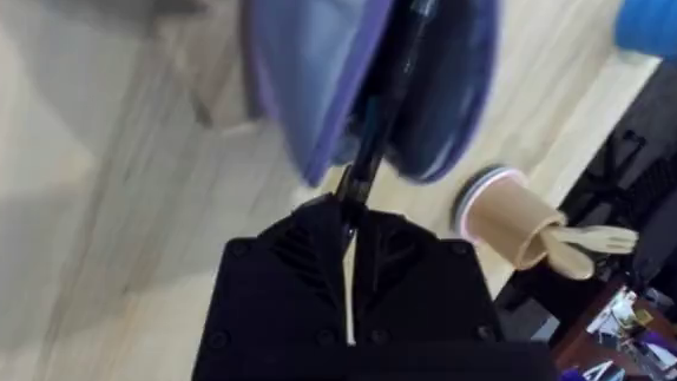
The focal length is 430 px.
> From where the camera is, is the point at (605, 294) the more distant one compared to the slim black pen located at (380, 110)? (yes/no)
yes
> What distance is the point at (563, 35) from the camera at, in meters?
approx. 0.341 m
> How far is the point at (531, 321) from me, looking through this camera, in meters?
approx. 3.014 m
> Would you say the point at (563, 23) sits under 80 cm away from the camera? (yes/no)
yes
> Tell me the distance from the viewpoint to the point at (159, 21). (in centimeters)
approx. 20.4 cm
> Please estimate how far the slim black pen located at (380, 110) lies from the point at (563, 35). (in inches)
approx. 9.4 in
